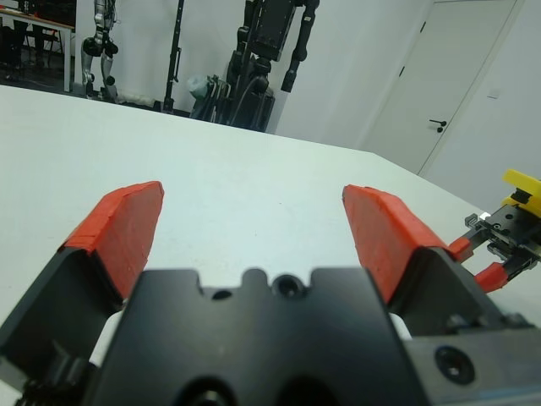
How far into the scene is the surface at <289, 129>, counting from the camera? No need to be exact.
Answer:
approx. 365 cm
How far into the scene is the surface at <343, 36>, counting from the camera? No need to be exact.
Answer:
approx. 318 cm
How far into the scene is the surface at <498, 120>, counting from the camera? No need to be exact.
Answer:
approx. 252 cm
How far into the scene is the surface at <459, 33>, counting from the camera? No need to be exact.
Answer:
approx. 288 cm
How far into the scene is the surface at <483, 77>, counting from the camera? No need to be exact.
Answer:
approx. 266 cm
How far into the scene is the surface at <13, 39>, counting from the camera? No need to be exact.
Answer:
approx. 267 cm
